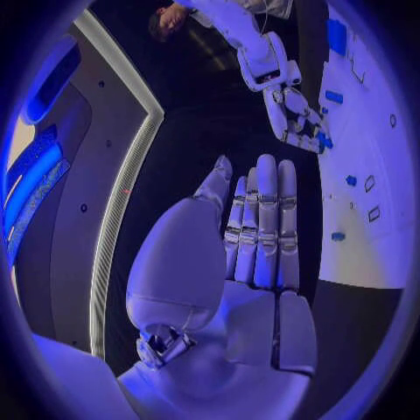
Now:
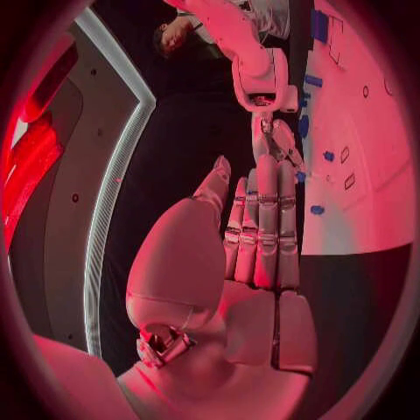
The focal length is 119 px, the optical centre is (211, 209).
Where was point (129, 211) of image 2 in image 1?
[137, 224]
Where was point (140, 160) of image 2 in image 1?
[149, 172]
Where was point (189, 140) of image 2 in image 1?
[199, 154]
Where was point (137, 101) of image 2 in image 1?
[146, 113]
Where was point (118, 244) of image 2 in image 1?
[126, 256]
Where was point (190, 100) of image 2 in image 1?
[199, 112]
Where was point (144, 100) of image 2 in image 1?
[153, 112]
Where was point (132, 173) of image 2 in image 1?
[141, 185]
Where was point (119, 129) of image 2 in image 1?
[128, 141]
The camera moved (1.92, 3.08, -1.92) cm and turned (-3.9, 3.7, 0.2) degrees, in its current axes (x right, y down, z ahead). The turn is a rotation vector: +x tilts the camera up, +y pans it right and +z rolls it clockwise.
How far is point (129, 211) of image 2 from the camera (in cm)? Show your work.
Same point in image 1: (137, 224)
Lens distortion: too large to triangulate
Estimated depth ≈ 91.2 cm
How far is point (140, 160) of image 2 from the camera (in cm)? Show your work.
Same point in image 1: (149, 172)
Lens distortion: too large to triangulate
Estimated depth ≈ 103.9 cm
